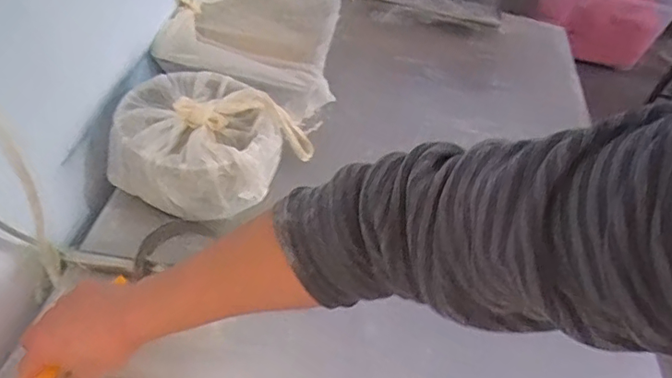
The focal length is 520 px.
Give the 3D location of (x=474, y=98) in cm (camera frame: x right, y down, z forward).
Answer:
(30.7, -20.1, 115.7)

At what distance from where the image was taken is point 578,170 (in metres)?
0.26

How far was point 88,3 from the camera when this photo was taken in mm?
1057

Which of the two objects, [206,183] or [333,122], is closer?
[206,183]

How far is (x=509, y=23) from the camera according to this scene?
1.24m

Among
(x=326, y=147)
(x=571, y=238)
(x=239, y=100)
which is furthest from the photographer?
(x=326, y=147)

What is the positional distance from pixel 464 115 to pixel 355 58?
282 mm

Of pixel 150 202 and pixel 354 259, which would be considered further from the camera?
pixel 150 202

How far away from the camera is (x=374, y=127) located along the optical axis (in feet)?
3.22

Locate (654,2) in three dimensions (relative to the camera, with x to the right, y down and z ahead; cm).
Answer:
(141.4, -82.9, 232.2)

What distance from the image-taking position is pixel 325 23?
1002 mm

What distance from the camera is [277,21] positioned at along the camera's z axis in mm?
1007

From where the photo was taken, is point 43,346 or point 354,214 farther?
point 43,346

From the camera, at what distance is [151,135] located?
27.64 inches

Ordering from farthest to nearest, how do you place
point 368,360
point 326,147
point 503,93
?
point 503,93 > point 326,147 > point 368,360

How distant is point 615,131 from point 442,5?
1145mm

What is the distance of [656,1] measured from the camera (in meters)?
2.29

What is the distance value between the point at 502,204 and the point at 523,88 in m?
1.04

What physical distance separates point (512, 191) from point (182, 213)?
0.55 m

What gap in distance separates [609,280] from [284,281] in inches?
10.13

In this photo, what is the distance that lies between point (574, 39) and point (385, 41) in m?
1.75

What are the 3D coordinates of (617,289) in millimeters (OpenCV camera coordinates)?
(128, 46, 238)

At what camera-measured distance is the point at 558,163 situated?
26.0 centimetres
